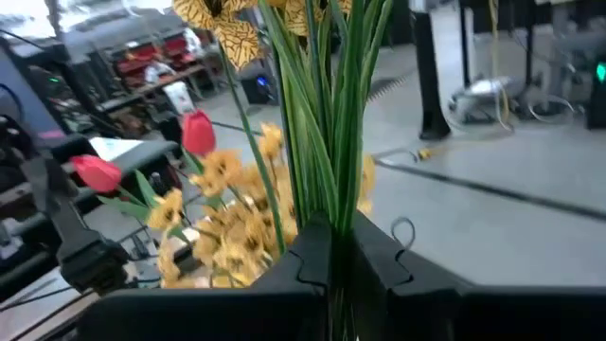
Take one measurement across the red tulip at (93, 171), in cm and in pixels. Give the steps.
True size ≈ 3.4 cm
Opposite edges: (87, 185), (100, 159)
Size in the image = √((100 - 87)² + (185 - 159)²) = 29 px
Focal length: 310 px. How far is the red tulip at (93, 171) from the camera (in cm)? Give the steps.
Depth = focal length × true size / size in the image = 310 × 3.4 / 29 = 36.3 cm
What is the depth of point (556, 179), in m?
1.750
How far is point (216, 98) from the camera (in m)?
4.586
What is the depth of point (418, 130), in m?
2.826
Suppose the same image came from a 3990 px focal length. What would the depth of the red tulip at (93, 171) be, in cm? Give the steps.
Depth = focal length × true size / size in the image = 3990 × 3.4 / 29 = 467.8 cm
